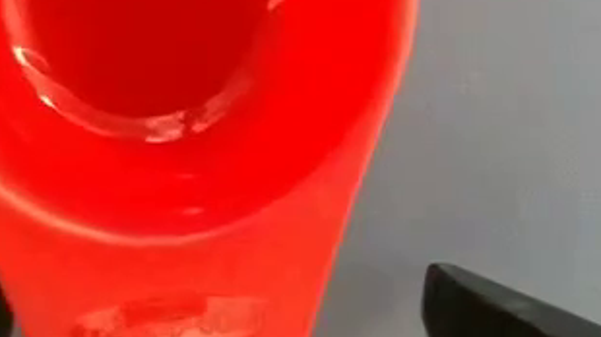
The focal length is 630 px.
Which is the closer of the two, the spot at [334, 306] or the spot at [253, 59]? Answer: The spot at [253, 59]
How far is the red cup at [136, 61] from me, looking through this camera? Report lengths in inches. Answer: Approx. 3.5 inches
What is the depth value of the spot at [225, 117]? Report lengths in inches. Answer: Approx. 3.6 inches
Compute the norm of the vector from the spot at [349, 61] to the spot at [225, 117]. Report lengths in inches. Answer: Approx. 0.8 inches
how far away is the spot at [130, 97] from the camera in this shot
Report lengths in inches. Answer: Approx. 3.6 inches
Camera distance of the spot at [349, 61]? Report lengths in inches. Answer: Approx. 3.2 inches
